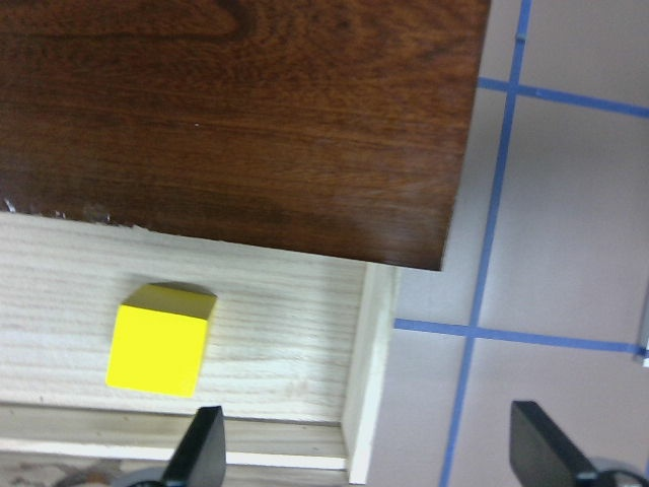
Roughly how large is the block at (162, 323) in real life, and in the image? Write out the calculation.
Actual size ≈ 6.4 cm
Edges: (149, 390), (170, 287)
Apparent size = √((170 − 149)² + (390 − 287)²) = 105 px
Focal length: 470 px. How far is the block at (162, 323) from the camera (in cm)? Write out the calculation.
Distance = focal length × actual size ÷ apparent size = 470 × 6.4 ÷ 105 = 28.6 cm
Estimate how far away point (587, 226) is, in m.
0.474
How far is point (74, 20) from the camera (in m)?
0.202
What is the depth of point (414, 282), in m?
0.456
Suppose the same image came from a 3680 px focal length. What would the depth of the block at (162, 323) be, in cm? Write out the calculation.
Distance = focal length × actual size ÷ apparent size = 3680 × 6.4 ÷ 105 = 224.3 cm
